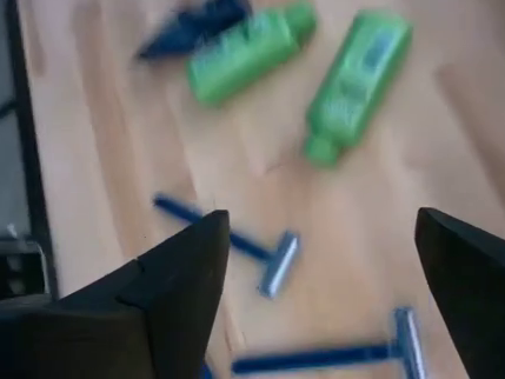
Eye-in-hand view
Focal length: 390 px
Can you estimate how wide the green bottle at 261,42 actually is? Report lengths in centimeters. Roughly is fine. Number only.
4
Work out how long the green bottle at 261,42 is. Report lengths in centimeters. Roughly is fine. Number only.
10
